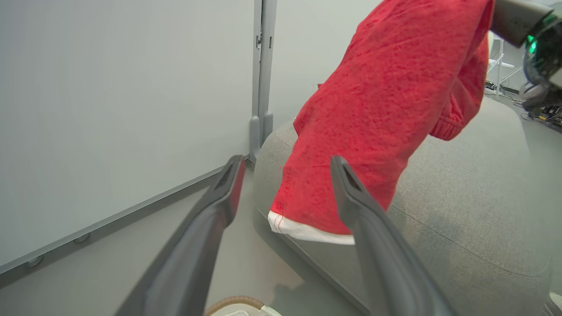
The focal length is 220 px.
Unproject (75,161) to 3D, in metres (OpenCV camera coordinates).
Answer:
(-0.447, 0.025, 0.436)

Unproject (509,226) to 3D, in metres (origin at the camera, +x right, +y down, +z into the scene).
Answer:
(0.332, 0.112, 0.291)

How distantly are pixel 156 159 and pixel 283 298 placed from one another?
19.11 inches

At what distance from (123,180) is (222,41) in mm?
451

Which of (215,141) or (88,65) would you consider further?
(215,141)

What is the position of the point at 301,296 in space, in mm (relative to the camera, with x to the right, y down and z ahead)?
(46, 354, 504)

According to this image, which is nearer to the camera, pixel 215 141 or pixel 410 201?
pixel 410 201

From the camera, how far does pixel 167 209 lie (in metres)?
0.672

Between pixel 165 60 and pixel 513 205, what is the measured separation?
28.55 inches

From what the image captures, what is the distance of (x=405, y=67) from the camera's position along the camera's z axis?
15.1cm

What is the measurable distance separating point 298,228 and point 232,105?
1.828ft

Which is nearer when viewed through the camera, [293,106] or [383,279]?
[383,279]

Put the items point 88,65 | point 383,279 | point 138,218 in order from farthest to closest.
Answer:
1. point 138,218
2. point 88,65
3. point 383,279

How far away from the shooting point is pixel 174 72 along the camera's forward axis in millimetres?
514

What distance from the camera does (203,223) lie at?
0.221ft

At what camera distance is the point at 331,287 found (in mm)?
530

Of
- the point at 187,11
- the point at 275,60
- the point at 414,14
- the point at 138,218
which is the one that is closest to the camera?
the point at 414,14

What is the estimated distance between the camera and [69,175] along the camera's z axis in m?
0.438

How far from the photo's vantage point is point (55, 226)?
17.89 inches

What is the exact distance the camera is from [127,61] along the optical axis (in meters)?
0.434

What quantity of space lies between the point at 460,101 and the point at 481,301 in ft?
0.974

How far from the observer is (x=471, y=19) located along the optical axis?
128mm

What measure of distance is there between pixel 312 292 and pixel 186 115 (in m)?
0.566
